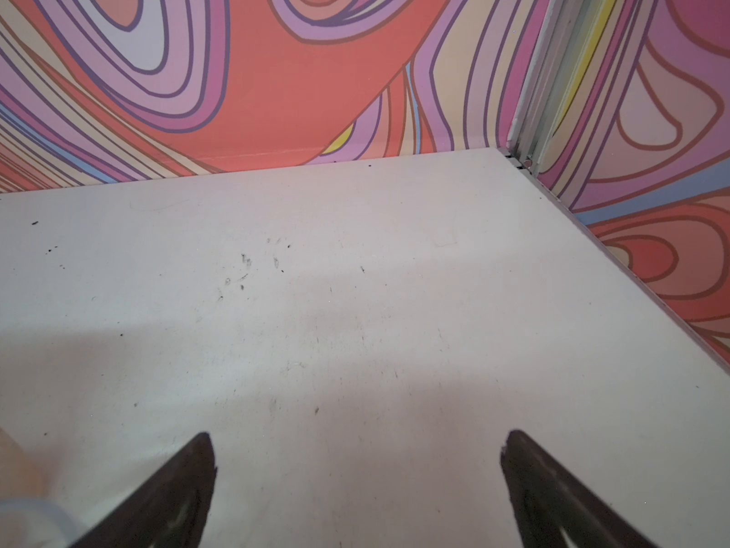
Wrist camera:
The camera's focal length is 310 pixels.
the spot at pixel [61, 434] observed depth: 16.9 cm
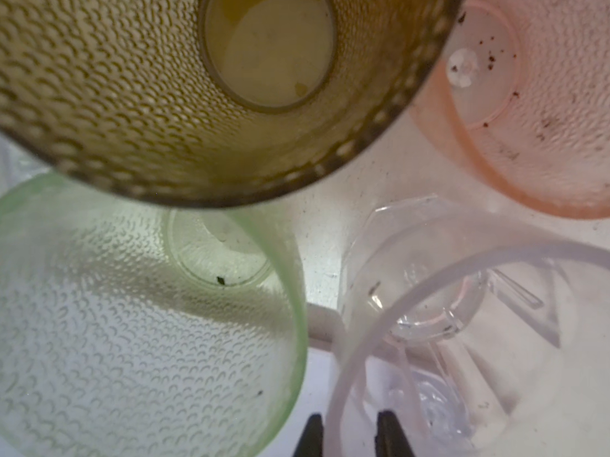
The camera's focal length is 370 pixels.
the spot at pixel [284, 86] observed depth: 14.4 cm
